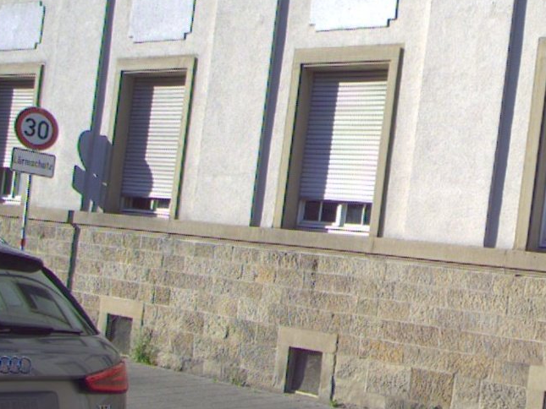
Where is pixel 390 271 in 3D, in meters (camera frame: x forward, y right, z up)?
(9.06, 1.28, -0.70)

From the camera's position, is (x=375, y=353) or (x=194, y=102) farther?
(x=194, y=102)

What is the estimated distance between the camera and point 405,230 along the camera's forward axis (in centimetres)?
908

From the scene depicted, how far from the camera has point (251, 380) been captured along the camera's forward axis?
33.2ft

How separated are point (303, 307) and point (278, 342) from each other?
0.55 metres

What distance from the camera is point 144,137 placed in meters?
12.4

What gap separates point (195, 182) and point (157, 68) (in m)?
1.76

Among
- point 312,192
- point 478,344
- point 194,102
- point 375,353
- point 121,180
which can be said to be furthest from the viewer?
point 121,180

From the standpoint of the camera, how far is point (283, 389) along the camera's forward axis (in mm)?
9788

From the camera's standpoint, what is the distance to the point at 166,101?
12.2 meters

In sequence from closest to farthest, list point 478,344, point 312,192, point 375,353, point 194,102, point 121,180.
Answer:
point 478,344
point 375,353
point 312,192
point 194,102
point 121,180

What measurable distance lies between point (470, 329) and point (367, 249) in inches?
59.8

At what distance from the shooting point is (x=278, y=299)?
1003cm

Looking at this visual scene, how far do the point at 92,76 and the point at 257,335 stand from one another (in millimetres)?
4804

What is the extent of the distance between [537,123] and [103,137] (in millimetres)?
6625

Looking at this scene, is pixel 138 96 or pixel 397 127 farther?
pixel 138 96

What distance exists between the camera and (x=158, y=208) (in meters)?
12.2

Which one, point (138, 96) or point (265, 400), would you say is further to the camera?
point (138, 96)

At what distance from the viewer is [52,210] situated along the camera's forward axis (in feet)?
42.4

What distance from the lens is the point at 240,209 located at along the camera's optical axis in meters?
10.7

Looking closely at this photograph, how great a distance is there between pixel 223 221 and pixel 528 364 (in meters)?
4.48

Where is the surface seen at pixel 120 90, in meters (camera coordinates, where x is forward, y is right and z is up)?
(12.58, -2.06, 1.51)

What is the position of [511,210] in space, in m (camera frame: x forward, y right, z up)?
(8.34, 2.42, -0.04)
